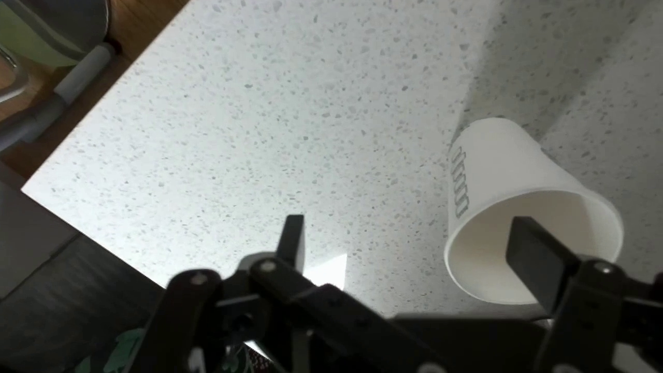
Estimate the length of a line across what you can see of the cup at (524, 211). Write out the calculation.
Physical size: about 7.6 cm
Edge pixels: (461, 287), (561, 168)
Apparent size = sqrt((561 - 461)^2 + (287 - 168)^2) = 155 px
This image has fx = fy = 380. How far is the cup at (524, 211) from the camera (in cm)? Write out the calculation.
Depth = focal length * physical size / apparent size = 380 * 7.6 / 155 = 18.6 cm
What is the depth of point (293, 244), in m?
0.130
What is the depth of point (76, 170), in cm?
30.5
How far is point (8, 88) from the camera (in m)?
1.144
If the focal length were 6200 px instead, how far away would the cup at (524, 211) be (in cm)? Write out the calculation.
Depth = focal length * physical size / apparent size = 6200 * 7.6 / 155 = 304.0 cm
